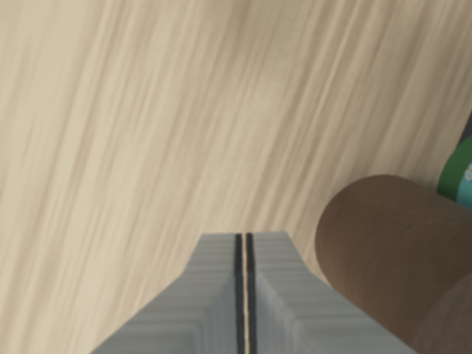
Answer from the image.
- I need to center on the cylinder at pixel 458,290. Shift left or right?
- I'd say right.
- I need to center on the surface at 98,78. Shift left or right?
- I'd say left.
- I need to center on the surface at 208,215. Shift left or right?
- I'd say left.
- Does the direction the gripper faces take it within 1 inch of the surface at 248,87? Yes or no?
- No.
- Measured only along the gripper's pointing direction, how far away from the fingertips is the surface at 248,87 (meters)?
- Close to 0.073 meters.
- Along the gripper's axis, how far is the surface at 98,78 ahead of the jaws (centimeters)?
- It's 6.7 centimeters.
